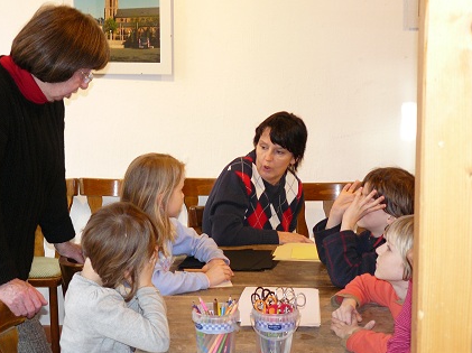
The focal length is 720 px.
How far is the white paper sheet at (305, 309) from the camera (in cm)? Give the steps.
Opposite edges: (238, 306), (320, 307)
Actual size ≈ 22.1 cm
Size in the image = sqrt((320 - 238)^2 + (307 - 306)^2) = 82 px
Distance from the camera = focal length * actual size / size in the image = 720 * 22.1 / 82 = 194.0 cm
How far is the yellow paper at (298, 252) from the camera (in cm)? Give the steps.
Opposite edges: (272, 253), (318, 254)
Actual size ≈ 17.1 cm
Size in the image = sqrt((318 - 272)^2 + (254 - 253)^2) = 46 px
Distance from the camera = focal length * actual size / size in the image = 720 * 17.1 / 46 = 267.7 cm
